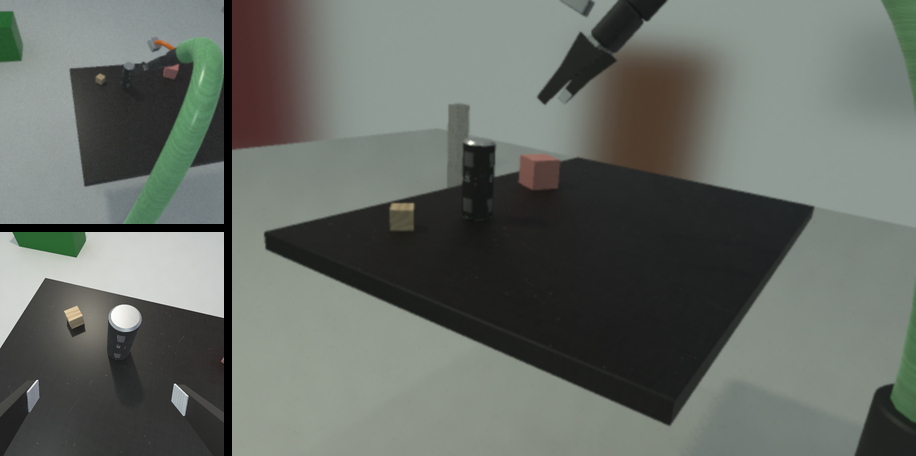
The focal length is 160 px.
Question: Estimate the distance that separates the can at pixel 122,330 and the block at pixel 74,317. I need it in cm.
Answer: 16.5

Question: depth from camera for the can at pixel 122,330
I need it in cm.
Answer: 24.3

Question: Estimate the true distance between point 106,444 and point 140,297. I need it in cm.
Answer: 147.0

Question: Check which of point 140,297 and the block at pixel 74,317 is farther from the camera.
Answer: point 140,297

